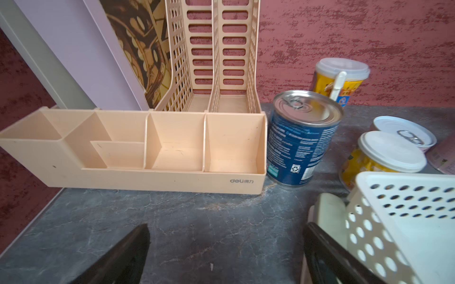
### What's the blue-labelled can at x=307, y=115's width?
7.5 cm

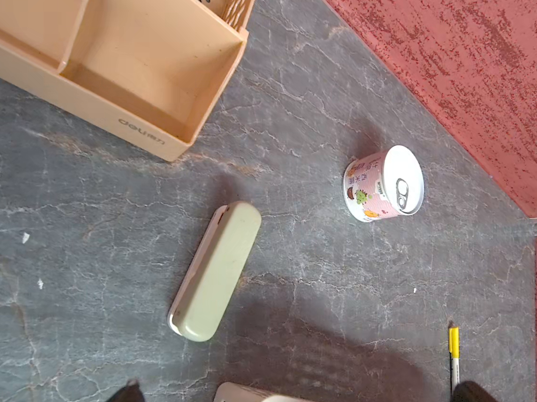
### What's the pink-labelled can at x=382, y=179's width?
9.5 cm

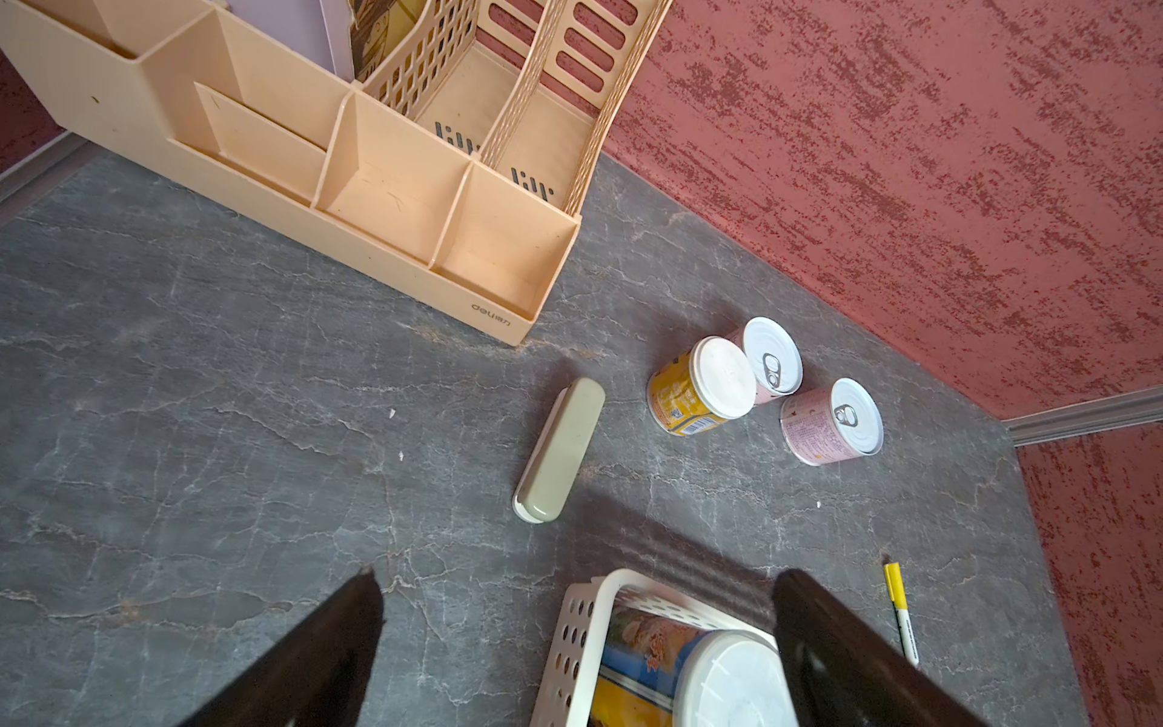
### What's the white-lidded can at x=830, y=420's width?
9.7 cm

